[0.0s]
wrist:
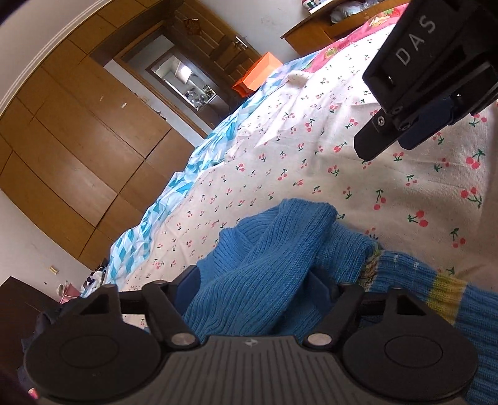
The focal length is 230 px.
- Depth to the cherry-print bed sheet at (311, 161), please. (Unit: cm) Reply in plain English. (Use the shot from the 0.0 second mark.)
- The depth of the cherry-print bed sheet at (311, 161) is 26.6 cm.
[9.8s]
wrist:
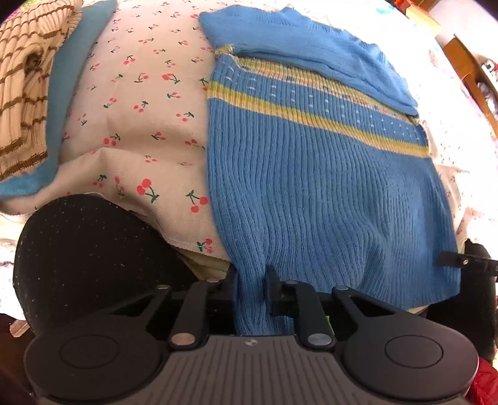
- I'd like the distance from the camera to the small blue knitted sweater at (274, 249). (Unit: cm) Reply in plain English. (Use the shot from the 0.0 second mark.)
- The z-distance from the camera to the small blue knitted sweater at (274, 249) is 17.8 cm.
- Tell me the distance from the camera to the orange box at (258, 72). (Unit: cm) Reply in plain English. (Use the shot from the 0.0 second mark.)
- The orange box at (258, 72) is at a depth of 101.5 cm.
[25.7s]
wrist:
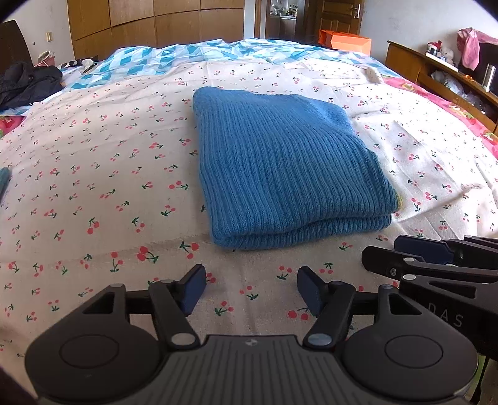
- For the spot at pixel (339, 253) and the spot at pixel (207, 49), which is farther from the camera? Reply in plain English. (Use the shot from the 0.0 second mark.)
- Comparing the spot at pixel (207, 49) and the spot at pixel (339, 253), the more distant object is the spot at pixel (207, 49).
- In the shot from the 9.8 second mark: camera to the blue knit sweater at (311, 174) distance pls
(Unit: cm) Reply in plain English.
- Measured from the camera, the blue knit sweater at (311, 174) is 20.6 cm away.
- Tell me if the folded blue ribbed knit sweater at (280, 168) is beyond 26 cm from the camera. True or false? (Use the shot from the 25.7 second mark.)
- false
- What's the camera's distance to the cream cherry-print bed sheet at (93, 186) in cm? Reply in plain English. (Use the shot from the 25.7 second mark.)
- The depth of the cream cherry-print bed sheet at (93, 186) is 21.2 cm.
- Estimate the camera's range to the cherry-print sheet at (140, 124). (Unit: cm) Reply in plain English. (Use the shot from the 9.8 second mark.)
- Measured from the camera, the cherry-print sheet at (140, 124) is 17.4 cm away.
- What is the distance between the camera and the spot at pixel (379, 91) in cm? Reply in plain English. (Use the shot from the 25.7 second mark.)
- The camera sees the spot at pixel (379, 91) at a depth of 41.7 cm.
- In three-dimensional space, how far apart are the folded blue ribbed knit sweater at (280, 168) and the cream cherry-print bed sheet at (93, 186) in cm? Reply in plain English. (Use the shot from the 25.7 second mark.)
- The cream cherry-print bed sheet at (93, 186) lies at a distance from the folded blue ribbed knit sweater at (280, 168) of about 19.9 cm.
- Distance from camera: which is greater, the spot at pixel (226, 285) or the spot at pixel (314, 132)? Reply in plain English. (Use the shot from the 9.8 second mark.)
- Depth comparison of the spot at pixel (226, 285) and the spot at pixel (314, 132): the farther is the spot at pixel (314, 132).
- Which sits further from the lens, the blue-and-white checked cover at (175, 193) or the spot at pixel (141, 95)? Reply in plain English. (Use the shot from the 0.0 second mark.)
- Comparing how far the spot at pixel (141, 95) and the blue-and-white checked cover at (175, 193) are from the camera, the farther is the spot at pixel (141, 95).
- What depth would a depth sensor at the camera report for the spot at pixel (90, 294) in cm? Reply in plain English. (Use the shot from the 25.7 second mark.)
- The spot at pixel (90, 294) is at a depth of 13.9 cm.
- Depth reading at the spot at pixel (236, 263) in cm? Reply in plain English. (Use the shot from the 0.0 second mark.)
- Looking through the camera, the spot at pixel (236, 263) is about 22.8 cm away.
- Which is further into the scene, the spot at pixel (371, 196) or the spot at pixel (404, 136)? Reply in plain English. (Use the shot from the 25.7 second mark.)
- Of the spot at pixel (371, 196) and the spot at pixel (404, 136), the more distant from the viewpoint is the spot at pixel (404, 136).
